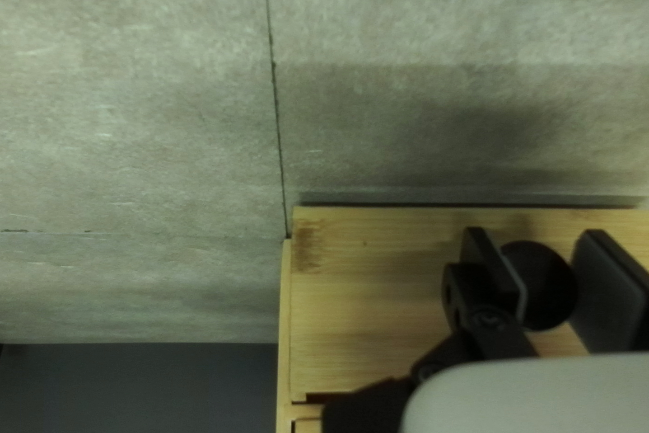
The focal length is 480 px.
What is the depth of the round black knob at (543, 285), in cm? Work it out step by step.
True size: about 2.9 cm
Edge pixels: (531, 241), (556, 326)
Size in pixels = sqrt((556 - 531)^2 + (326 - 241)^2) = 89 px
Depth = focal length * true size / size in pixels = 480 * 2.9 / 89 = 15.6 cm
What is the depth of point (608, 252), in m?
0.14
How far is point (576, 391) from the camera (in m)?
0.08
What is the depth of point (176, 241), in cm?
24.3
